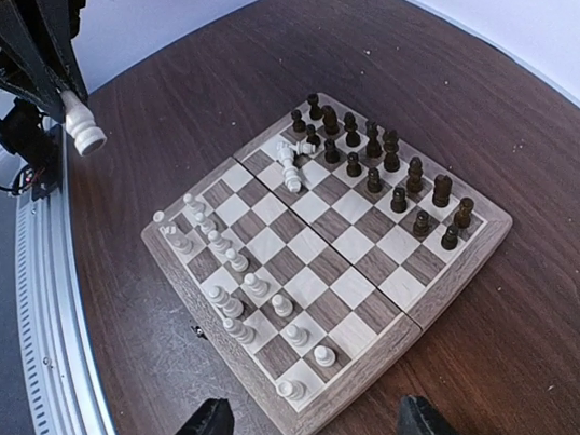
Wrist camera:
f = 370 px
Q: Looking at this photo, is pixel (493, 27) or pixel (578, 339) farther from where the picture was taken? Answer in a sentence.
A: Pixel (493, 27) sits farther back.
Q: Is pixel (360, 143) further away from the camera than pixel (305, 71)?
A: No.
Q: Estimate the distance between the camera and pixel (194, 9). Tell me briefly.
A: Estimated at 71.9 cm.
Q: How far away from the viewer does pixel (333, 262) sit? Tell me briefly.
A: Looks like 32.9 cm.
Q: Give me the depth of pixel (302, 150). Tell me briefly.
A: 39.9 cm.
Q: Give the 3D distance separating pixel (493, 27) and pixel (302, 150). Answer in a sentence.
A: That's roughly 40.4 cm.
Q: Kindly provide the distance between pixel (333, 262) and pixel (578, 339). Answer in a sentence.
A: It comes to 25.0 cm.
